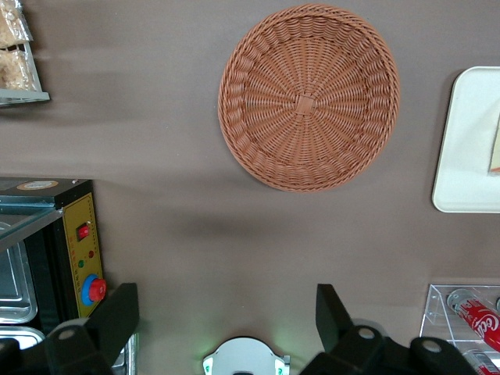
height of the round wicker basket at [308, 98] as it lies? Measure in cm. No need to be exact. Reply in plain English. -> I'd say 6 centimetres.
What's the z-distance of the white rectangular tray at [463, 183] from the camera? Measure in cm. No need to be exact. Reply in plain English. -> The depth is 58 centimetres.
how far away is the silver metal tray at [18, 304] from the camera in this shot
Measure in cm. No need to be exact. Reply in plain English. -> Its depth is about 54 centimetres.
